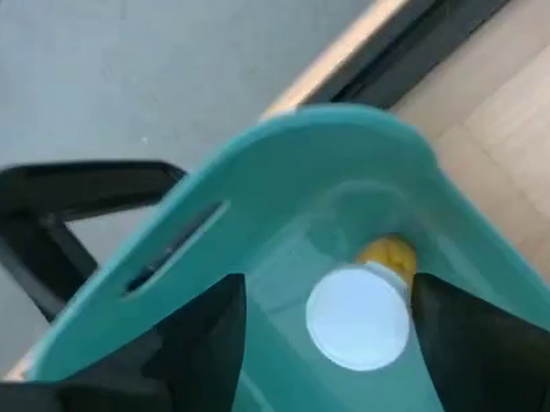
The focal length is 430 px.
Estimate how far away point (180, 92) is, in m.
1.094
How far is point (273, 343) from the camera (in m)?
0.182
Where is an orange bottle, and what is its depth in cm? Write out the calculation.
Pixel: (362, 314)
Endpoints: (310, 297), (410, 307)
Apparent size = √((410 - 310)² + (307 - 297)²) = 100 px
Actual size ≈ 2.4 cm
Depth = focal length · actual size / apparent size = 430 · 2.4 / 100 = 10.3 cm
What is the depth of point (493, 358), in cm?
7.1
